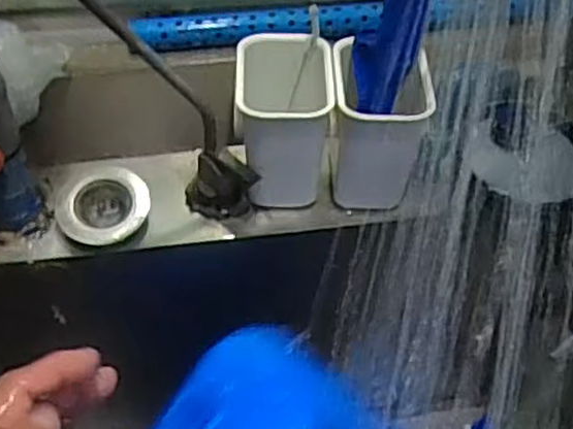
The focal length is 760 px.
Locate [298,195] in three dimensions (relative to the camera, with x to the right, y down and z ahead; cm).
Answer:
(1.0, -1.6, 62.1)

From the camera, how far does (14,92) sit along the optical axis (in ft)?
1.91

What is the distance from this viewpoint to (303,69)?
0.61 metres

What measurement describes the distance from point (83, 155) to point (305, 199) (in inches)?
7.76

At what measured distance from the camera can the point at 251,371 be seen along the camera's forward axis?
17.64 inches

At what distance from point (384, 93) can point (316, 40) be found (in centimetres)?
6.9

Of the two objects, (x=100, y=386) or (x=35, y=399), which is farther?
(x=100, y=386)

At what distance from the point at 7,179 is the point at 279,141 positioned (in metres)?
0.21

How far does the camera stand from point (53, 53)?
0.60 m

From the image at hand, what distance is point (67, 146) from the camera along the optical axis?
0.65 m

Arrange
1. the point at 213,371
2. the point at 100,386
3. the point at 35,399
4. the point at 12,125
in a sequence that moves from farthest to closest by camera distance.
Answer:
the point at 12,125 > the point at 213,371 > the point at 100,386 > the point at 35,399

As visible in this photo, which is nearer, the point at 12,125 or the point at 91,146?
the point at 12,125

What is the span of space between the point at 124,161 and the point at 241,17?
0.16 metres

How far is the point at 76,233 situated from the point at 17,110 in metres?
0.10

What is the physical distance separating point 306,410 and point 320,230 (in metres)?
0.23

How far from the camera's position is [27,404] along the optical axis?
0.36 m

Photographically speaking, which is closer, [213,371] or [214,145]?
[213,371]

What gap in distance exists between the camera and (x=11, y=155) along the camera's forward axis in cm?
57.7

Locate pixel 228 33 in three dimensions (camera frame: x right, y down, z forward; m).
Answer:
(-0.050, -0.157, 0.659)

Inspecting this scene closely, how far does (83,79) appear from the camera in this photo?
64.2 cm

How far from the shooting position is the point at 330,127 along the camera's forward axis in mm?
583

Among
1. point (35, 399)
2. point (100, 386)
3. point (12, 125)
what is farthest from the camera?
point (12, 125)

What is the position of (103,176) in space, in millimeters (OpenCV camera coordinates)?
(-151, -31, 629)
